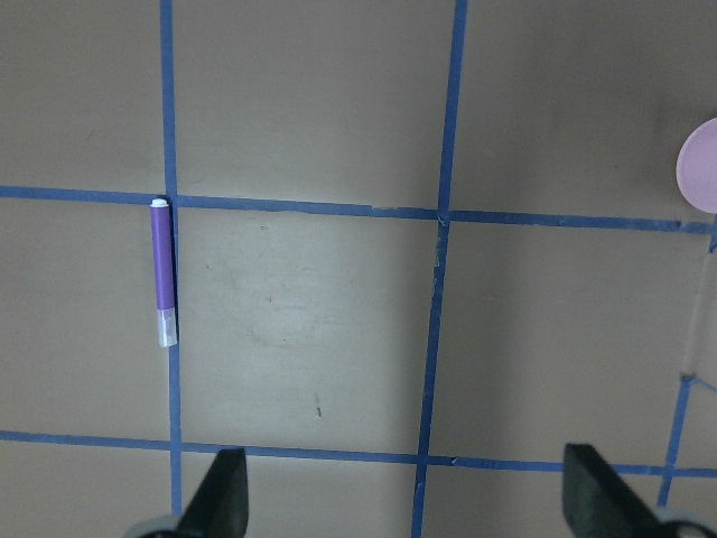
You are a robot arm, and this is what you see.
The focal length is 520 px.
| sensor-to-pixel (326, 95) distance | 45.5 cm. |
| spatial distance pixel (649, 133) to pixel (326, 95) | 27.8 cm. |
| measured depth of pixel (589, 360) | 47.2 cm. |
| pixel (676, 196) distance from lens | 44.4 cm. |
